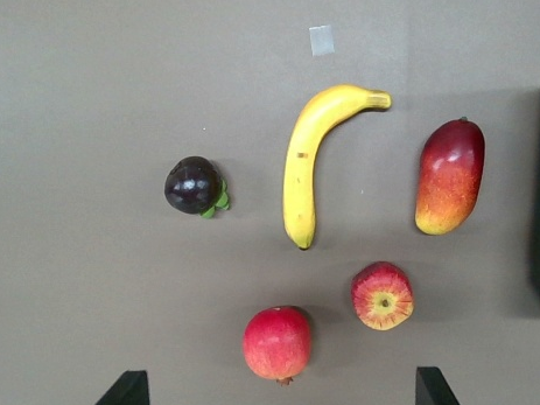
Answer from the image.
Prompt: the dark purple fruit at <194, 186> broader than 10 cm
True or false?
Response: false

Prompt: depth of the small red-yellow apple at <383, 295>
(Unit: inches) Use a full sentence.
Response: From where the picture was taken, the small red-yellow apple at <383, 295> is about 18.3 in away.

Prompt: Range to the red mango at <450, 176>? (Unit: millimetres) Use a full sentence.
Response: Relative to the camera, the red mango at <450, 176> sits at a depth of 440 mm.

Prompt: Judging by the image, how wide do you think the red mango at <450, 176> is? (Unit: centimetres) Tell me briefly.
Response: The red mango at <450, 176> is roughly 6.0 cm across.

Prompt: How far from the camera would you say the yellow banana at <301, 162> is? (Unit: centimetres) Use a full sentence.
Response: The distance between the lens and the yellow banana at <301, 162> is 46.9 cm.

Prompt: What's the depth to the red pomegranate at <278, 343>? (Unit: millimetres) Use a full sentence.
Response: The camera is separated from the red pomegranate at <278, 343> by 476 mm.

